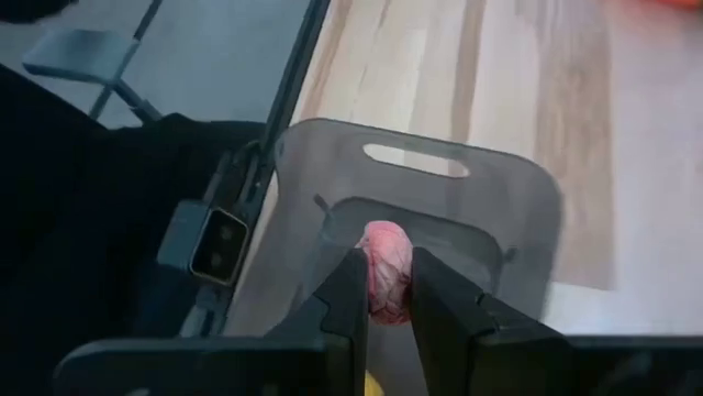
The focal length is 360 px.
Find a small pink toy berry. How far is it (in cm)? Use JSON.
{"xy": [385, 272], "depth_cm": 9.6}
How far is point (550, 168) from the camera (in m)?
0.233
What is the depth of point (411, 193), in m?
0.222
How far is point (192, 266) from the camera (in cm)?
20.6
